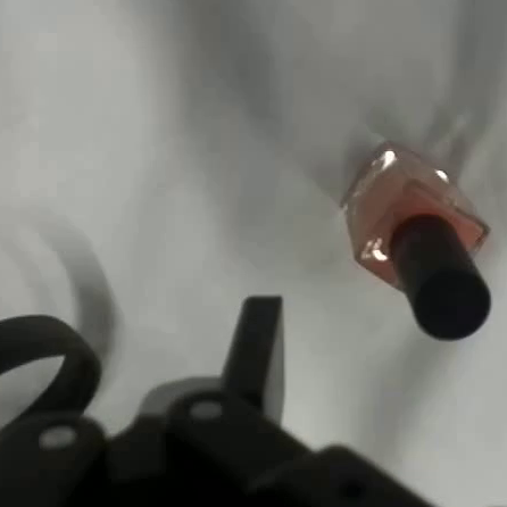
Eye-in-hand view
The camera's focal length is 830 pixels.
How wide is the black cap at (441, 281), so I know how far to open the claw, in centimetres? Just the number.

1.6

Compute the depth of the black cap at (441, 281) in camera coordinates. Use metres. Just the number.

0.180

